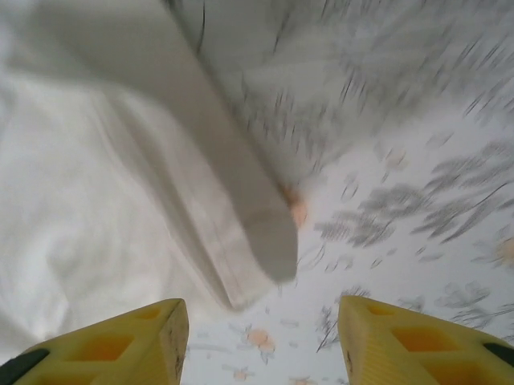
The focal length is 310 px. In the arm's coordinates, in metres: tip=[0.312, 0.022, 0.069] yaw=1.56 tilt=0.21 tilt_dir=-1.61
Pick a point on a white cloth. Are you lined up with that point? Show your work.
White cloth: pixel (138, 200)
Spot straight below the gripper: (287, 217)
Offset right in the picture ≈ -0.069 m
Offset up in the picture ≈ 0.007 m
Picture right, in the arm's axes = (cos(yaw), sin(yaw)) = (cos(1.56), sin(1.56)) = (0.011, 1.000)
Picture up, in the arm's axes = (-sin(yaw), cos(yaw)) = (-1.000, 0.011)
Move = offset right × picture right + offset up × picture up = -0.069 × (0.011, 1.000) + 0.007 × (-1.000, 0.011) = (-0.008, -0.069) m
New position = tip + move = (0.312, 0.022) + (-0.008, -0.069) = (0.304, -0.047) m
Distance to move = √((-0.008)² + (-0.069)²) = 0.069 m
Lined up (within 0.02 m)? 0.069 ≥ 0.02, so no
